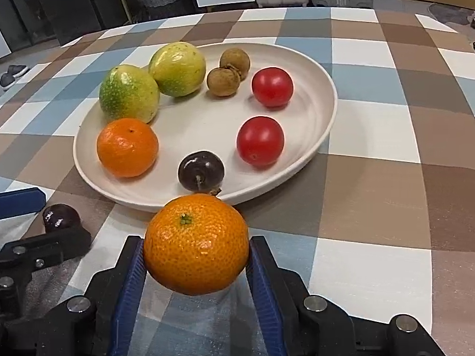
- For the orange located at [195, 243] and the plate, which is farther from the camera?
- the plate
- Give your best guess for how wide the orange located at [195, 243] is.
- 3.9 centimeters
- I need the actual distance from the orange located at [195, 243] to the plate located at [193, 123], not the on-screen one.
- 15.2 centimeters
